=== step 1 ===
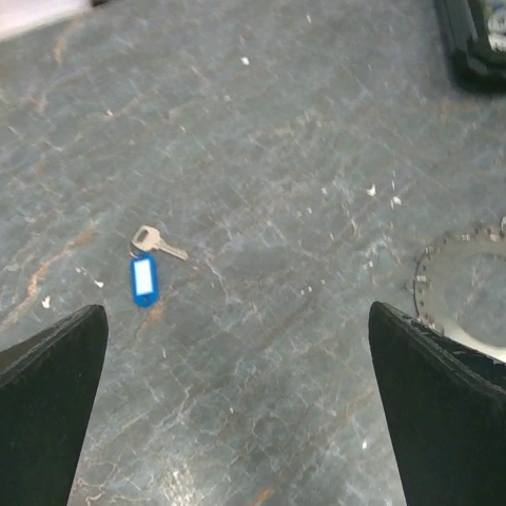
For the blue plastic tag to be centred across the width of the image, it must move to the right.
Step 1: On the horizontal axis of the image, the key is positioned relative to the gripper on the left.
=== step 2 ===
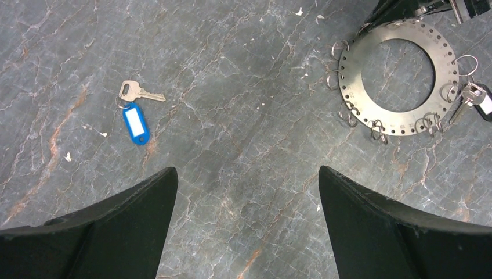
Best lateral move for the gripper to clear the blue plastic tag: right.
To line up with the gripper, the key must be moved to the right in this image.
